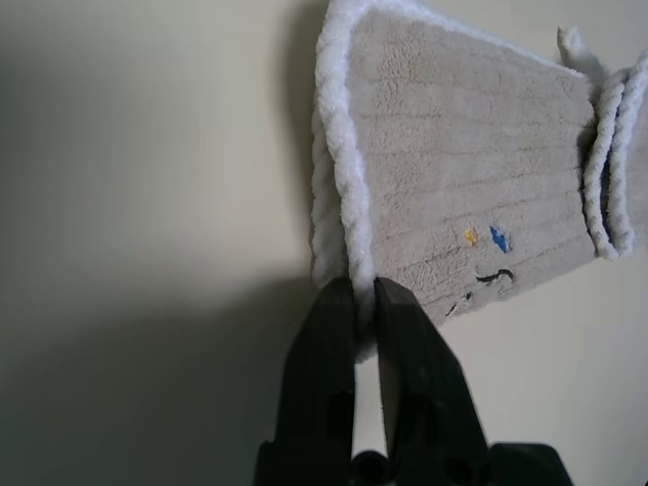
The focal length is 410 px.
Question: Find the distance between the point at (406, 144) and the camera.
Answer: About 138 mm

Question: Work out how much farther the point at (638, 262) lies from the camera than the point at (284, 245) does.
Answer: About 188 mm

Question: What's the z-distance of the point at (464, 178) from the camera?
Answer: About 154 mm

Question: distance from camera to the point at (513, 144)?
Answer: About 175 mm

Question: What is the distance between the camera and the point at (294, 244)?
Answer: About 140 mm

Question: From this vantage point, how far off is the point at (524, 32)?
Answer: About 221 mm

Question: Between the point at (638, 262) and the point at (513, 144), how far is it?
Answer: About 237 mm

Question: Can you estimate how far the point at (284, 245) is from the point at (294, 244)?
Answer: About 4 mm

